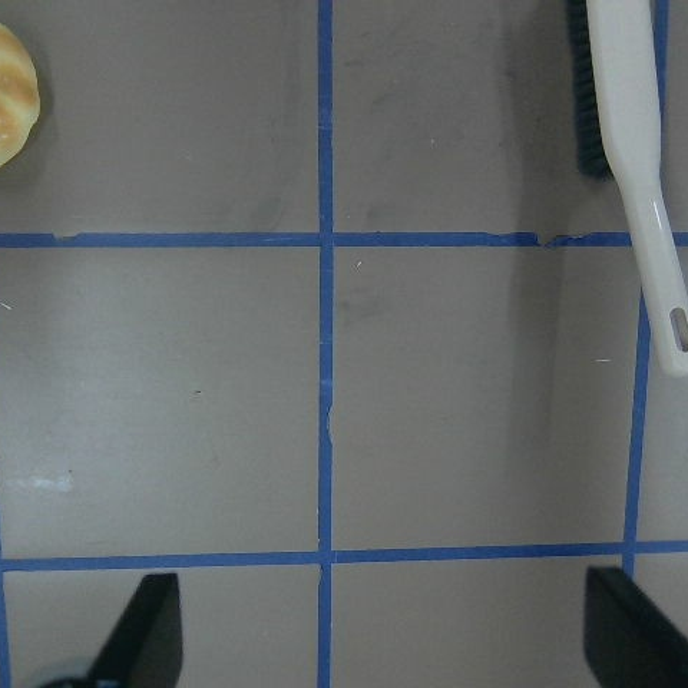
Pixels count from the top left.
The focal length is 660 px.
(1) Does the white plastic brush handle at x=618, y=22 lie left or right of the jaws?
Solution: right
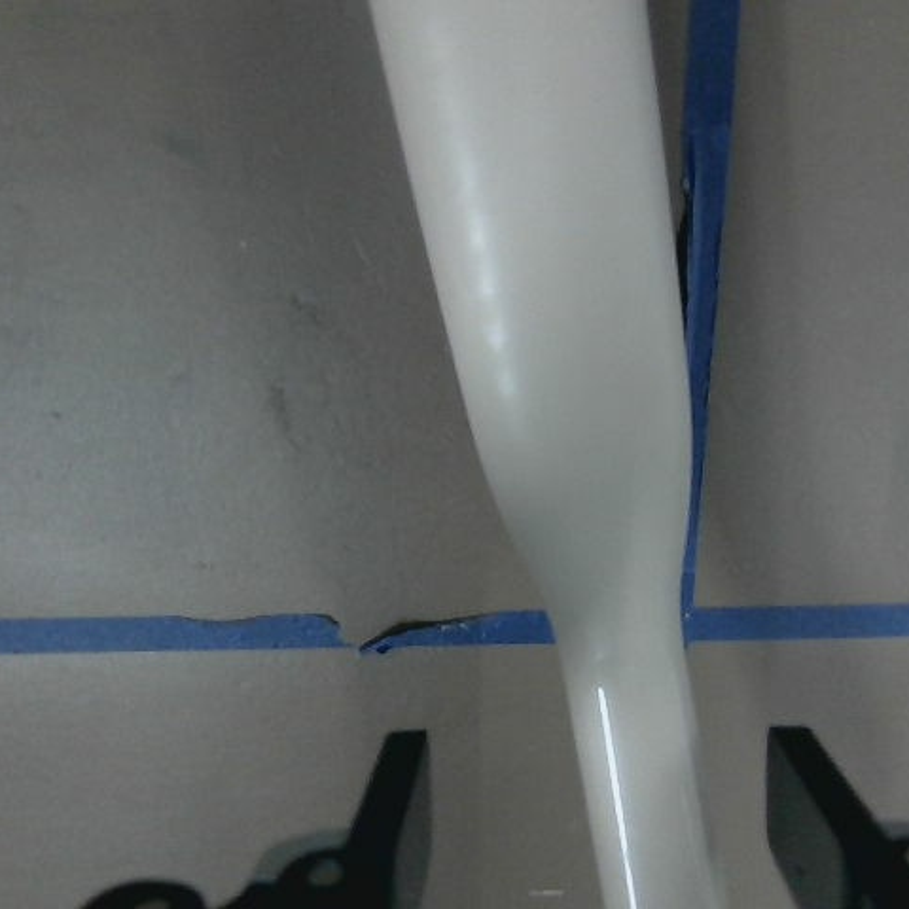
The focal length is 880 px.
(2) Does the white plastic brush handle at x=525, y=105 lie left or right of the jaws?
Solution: left
